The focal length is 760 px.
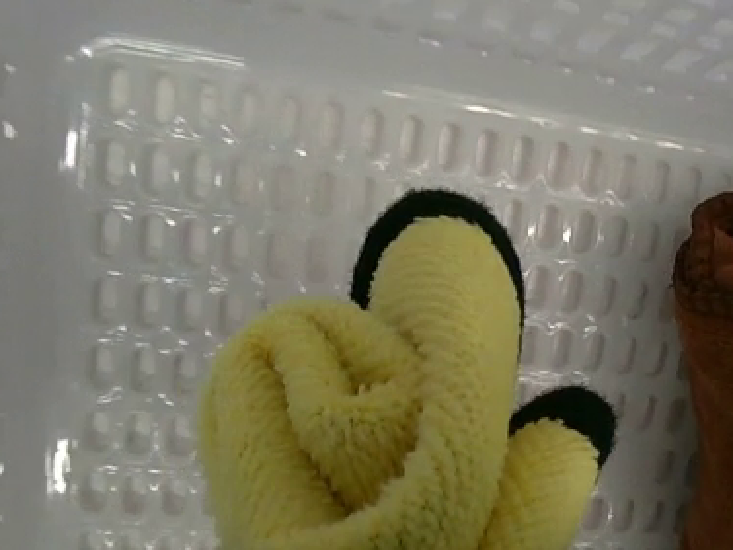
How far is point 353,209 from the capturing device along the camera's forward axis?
7.45 inches

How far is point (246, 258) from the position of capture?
189mm

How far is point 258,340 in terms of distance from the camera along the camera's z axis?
0.091 metres

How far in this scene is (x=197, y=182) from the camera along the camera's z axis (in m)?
0.185

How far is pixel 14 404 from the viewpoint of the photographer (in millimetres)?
177

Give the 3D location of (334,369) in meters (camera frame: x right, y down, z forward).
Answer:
(-0.003, 0.011, 0.085)

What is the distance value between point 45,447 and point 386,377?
0.438ft

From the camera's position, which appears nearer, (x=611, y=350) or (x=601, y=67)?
(x=601, y=67)

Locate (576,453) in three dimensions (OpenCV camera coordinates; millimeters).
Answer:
(24, 21, 85)

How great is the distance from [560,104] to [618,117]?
0.016 meters

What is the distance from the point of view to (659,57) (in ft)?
0.557

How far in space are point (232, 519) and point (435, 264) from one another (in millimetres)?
36

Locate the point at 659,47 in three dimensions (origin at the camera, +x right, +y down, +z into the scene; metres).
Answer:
(0.065, -0.051, 0.166)

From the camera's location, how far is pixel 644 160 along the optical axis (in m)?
0.195

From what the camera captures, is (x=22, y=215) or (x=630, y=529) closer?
(x=22, y=215)

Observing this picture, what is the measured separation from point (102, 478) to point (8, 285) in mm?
54

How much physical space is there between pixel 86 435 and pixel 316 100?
0.098 metres

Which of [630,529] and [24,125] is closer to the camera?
[24,125]

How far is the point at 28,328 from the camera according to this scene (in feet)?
0.579

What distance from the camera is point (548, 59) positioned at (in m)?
0.179
